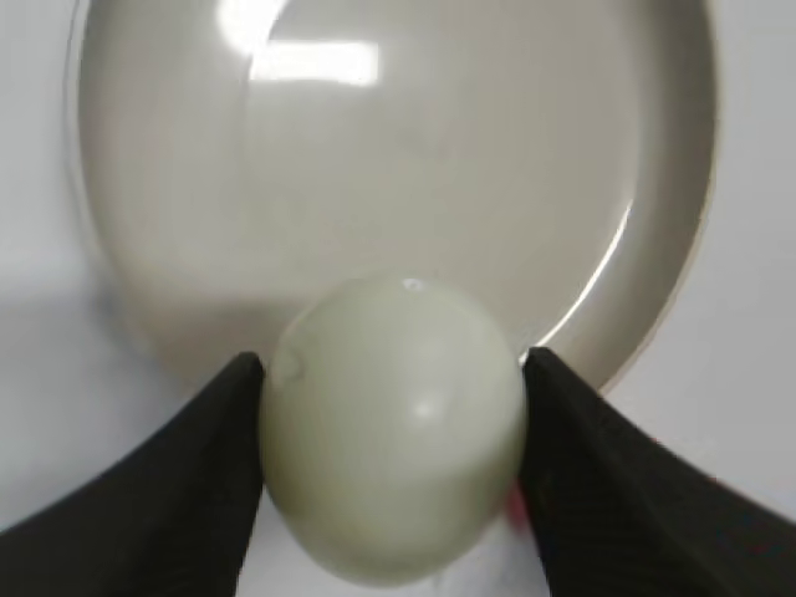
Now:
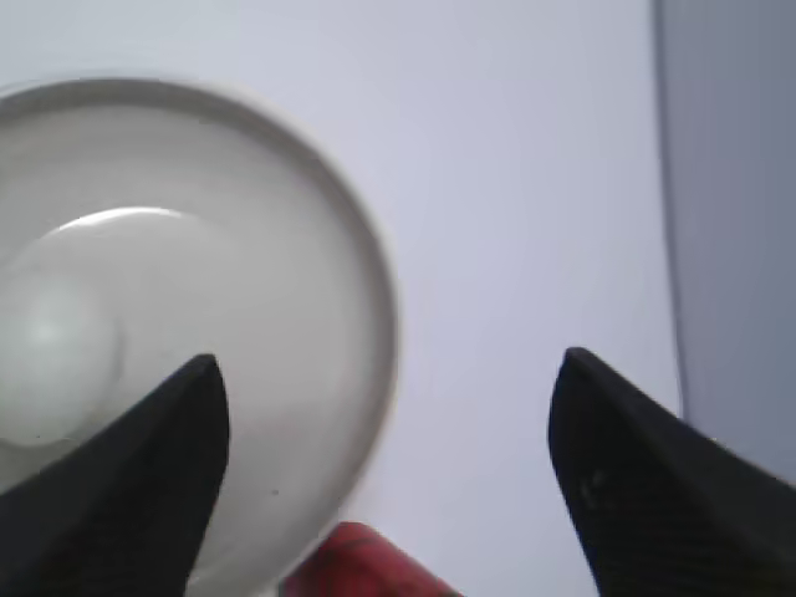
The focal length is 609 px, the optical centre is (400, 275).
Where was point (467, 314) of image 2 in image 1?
[751, 191]
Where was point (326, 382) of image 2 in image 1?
[590, 229]
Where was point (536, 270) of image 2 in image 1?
out of view
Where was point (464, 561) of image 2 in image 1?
hidden
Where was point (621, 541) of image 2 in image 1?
on the gripper
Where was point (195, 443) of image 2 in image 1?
on the gripper
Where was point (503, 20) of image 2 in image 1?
out of view
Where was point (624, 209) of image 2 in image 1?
out of view
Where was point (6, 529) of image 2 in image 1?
on the gripper
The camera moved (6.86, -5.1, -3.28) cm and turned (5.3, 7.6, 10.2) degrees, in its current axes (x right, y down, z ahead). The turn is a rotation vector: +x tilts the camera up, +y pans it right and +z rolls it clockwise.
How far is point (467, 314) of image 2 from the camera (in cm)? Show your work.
Same point in image 1: (751, 191)
Lens distortion: small
With the camera's turn undone = (751, 191) rotated by (-5.3, -7.6, -10.2) degrees = (634, 202)
Shift in x = 634 - 467 = 167 px
Pixels from centre = 634 - 400 = 234 px
Depth = (focal length * move right - pixels from centre * move ahead) / shift = (609 * 6.86 - 234 * (-3.28)) / 167 = (4177.74 - (-767.52)) / 167 = 4945.26 / 167 = 29.6 cm
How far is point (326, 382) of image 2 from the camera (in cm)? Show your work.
Same point in image 1: (590, 229)
Lens distortion: small
With the camera's turn undone = (590, 229) rotated by (-5.3, -7.6, -10.2) degrees = (498, 261)
Shift in x = 498 - 326 = 172 px
Pixels from centre = 498 - 400 = 98 px
Depth = (focal length * move right - pixels from centre * move ahead) / shift = (609 * 6.86 - 98 * (-3.28)) / 172 = (4177.74 - (-321.44)) / 172 = 4499.18 / 172 = 26.2 cm
